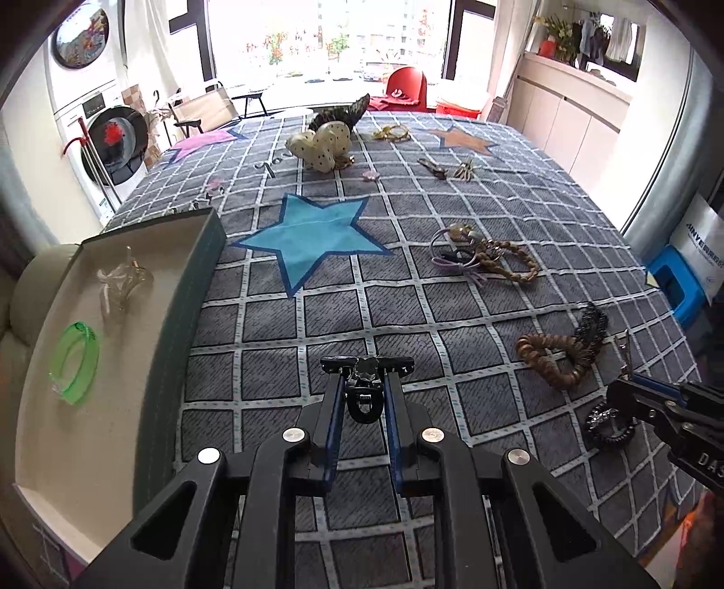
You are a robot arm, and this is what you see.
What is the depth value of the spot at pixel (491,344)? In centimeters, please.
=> About 17.1 centimeters
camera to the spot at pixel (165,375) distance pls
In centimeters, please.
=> About 12.9 centimeters
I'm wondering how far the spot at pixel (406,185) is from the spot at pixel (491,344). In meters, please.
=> About 0.198 meters
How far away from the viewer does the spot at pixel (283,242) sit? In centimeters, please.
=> About 22.8 centimeters
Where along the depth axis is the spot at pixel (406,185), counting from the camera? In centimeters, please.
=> About 29.0 centimeters
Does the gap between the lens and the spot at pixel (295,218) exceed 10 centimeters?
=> Yep
